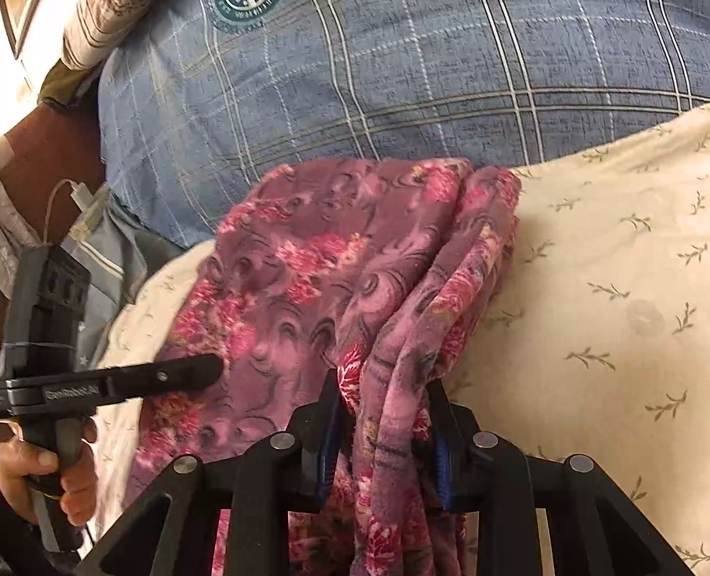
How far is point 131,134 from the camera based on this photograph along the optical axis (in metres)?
0.422

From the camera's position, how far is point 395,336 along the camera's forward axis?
0.104 m

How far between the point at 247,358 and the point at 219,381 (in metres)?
0.023

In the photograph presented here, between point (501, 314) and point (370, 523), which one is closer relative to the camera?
point (370, 523)

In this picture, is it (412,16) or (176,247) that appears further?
(176,247)

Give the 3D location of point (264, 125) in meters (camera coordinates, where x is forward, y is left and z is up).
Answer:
(0.331, 0.106, 0.185)

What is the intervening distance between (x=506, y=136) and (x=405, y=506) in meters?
0.279

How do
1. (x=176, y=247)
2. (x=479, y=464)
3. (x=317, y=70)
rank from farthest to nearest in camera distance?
(x=176, y=247) → (x=317, y=70) → (x=479, y=464)

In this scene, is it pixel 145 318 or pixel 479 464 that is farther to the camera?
pixel 145 318

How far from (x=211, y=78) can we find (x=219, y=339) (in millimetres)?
345

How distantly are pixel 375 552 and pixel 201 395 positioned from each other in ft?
0.451

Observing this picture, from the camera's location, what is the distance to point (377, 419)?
0.091m

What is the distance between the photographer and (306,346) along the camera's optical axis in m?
0.156

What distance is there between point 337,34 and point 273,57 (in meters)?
0.079

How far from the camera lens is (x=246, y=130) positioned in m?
0.343

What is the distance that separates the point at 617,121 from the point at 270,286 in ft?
0.986

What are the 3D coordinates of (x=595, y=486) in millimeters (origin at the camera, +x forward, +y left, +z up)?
(49, -54, -46)

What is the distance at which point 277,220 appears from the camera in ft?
0.718

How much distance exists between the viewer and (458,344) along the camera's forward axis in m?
0.109

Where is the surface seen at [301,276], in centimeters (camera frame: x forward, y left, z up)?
(18.8, 3.1, 0.7)

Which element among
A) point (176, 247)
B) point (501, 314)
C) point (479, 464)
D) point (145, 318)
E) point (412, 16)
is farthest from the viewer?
point (176, 247)

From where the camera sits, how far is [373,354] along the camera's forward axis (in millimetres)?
104

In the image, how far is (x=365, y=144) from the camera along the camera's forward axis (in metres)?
0.297
